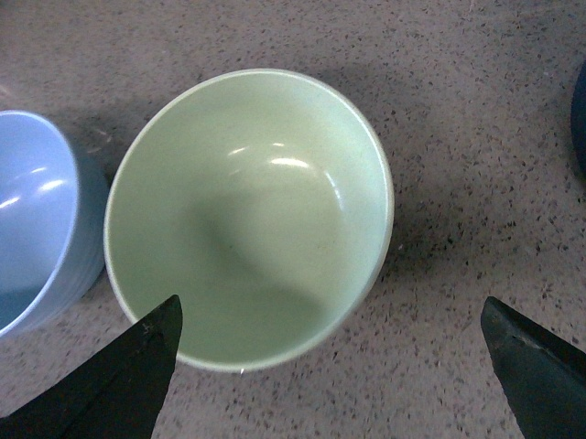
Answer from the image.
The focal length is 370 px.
### How far into the scene is the blue bowl at (x=37, y=220), counting from the camera?
Roughly 25.3 cm

### How far into the scene is the green bowl at (x=248, y=220), counting from the camera?
Roughly 21.2 cm

### How far into the scene is point (x=307, y=169), counting from the camera?
Roughly 20.2 cm

### How far into the scene is point (x=290, y=208), counting from the camera?
Roughly 20.5 cm

